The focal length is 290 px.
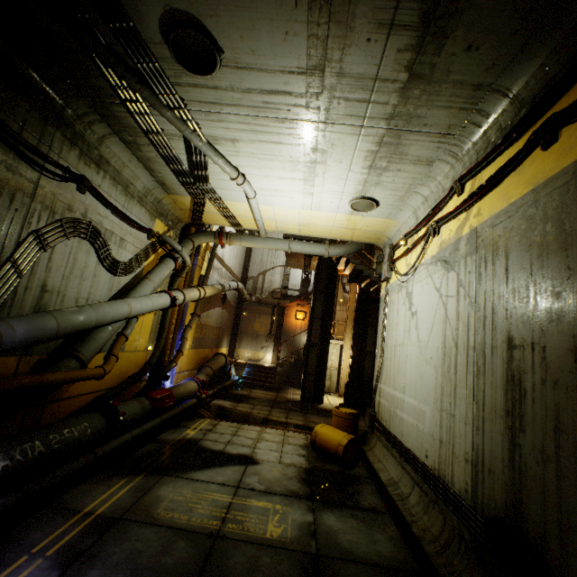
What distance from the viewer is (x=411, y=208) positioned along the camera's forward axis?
26.5ft

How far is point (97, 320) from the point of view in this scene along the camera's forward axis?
5.88 metres

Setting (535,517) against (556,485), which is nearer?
(556,485)

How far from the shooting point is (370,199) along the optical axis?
7.97m

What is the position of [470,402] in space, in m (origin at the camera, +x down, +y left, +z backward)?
(1.81, -2.89, -4.59)

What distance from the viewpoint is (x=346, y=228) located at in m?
10.2

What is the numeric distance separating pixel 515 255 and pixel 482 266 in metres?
0.72

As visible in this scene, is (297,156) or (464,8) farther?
(297,156)

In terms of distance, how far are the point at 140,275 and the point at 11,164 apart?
461cm

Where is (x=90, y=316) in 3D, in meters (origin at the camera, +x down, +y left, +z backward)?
(0.56, 3.89, -5.67)

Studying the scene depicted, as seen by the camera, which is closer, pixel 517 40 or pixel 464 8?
pixel 464 8

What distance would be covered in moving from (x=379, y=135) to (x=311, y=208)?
3.60 m

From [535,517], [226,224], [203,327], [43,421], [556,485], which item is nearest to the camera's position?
[556,485]

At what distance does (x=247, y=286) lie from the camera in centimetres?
2345

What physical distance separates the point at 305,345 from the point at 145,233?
9955mm

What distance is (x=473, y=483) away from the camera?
4250mm

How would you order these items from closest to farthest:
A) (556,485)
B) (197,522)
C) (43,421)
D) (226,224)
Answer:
(556,485), (197,522), (43,421), (226,224)

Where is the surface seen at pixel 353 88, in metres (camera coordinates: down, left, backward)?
(-3.30, -1.08, -4.76)

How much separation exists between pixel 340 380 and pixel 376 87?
56.8ft

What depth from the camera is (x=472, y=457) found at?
171 inches

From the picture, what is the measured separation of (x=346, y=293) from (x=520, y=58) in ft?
63.8

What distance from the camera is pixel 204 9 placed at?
390cm

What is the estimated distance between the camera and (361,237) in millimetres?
10805
